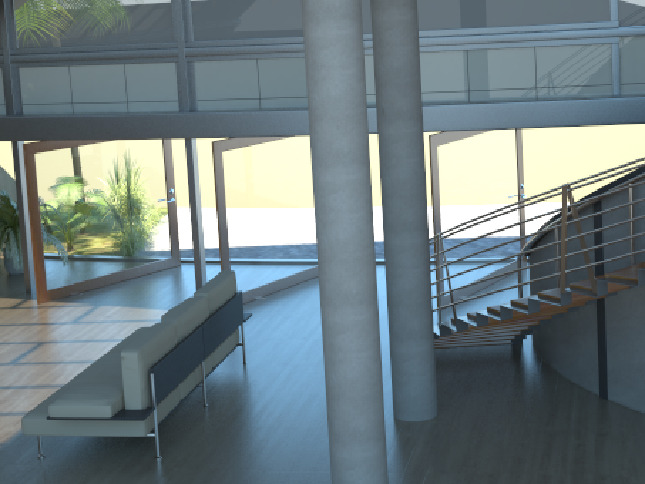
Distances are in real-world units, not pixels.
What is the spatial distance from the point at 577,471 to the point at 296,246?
22.5ft

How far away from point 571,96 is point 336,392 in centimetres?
664

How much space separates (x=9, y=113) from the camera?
15.8m

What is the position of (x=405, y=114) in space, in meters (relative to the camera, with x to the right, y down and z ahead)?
(0.67, -1.04, 10.21)

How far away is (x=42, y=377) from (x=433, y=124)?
194 inches

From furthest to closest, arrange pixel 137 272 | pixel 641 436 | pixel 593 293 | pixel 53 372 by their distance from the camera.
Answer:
1. pixel 137 272
2. pixel 53 372
3. pixel 641 436
4. pixel 593 293

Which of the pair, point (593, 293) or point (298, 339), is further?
point (298, 339)

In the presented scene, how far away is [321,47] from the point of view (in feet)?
25.8

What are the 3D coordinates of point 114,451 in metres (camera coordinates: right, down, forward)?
(-1.69, 1.70, 10.54)

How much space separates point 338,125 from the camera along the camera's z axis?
7954 mm

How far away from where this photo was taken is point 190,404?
38.0ft

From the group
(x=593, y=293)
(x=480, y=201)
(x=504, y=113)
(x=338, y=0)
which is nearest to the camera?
(x=338, y=0)

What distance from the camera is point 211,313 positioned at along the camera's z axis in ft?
38.8

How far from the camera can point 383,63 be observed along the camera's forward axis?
10.2m

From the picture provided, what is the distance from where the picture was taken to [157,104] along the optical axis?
15081 mm

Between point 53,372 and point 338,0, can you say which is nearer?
point 338,0

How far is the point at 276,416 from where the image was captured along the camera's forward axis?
1110 cm

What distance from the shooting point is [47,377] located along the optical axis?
12.7m

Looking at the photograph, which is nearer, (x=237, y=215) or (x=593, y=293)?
(x=593, y=293)

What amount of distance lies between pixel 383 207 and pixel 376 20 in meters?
1.55

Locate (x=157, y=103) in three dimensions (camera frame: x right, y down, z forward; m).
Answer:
(-1.97, -1.66, 15.07)

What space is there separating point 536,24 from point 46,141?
609 centimetres

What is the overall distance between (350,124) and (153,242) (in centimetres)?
928
